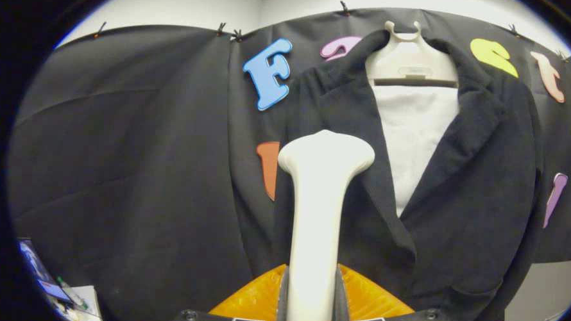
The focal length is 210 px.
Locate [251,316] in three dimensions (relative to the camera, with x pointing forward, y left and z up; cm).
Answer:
(6.3, 1.9, -7.5)

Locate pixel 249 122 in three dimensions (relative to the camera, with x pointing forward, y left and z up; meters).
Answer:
(0.975, 0.177, 0.211)

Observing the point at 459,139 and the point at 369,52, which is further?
the point at 369,52

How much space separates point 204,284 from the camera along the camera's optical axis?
73.8cm

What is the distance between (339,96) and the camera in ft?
0.826

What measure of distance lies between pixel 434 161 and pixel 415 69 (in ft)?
0.504

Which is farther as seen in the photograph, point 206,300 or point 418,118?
point 206,300

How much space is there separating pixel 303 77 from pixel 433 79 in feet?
0.617

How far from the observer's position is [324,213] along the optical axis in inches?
5.00

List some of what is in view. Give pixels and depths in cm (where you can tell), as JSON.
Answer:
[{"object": "white panel", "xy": [415, 136], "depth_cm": 20.9}, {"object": "screen", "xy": [36, 268]}, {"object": "cream garment steamer", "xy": [319, 220], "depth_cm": 12.4}, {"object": "white hanger", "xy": [410, 63]}, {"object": "black jacket", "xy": [463, 200], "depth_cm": 16.2}]

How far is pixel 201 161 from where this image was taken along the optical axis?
844 mm

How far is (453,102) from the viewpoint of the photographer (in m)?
0.175

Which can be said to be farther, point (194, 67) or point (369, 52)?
point (194, 67)

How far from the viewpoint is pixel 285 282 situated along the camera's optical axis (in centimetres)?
10.2

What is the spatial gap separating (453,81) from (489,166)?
13.4 cm

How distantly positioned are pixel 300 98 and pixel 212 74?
0.762 meters

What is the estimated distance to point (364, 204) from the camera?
233 mm

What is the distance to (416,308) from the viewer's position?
0.557 feet
